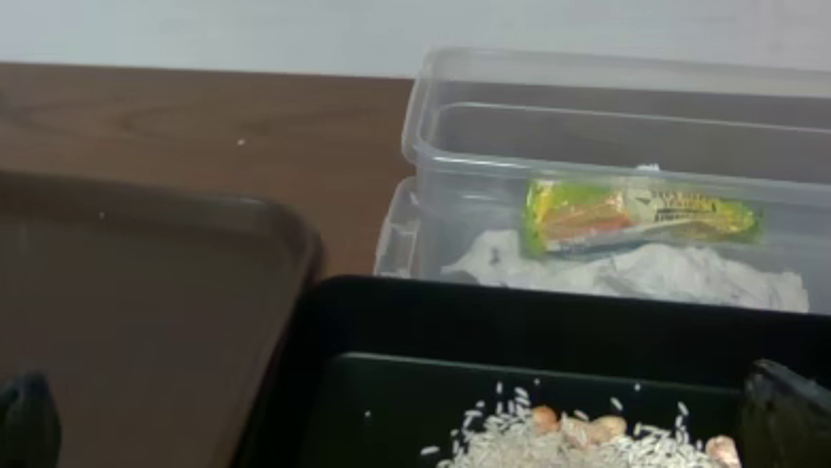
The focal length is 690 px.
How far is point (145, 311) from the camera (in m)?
0.349
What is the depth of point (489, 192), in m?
0.396
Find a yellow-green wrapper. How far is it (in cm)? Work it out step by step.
Location: (585, 218)
Endpoints: (525, 217), (759, 211)
Apparent span = √((759 − 525)² + (217 − 211)²) = 234 px
True span ≈ 12.7 cm
Distance = focal length × true span / apparent span = 690 × 12.7 / 234 = 37.4 cm
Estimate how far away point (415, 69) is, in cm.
61.7
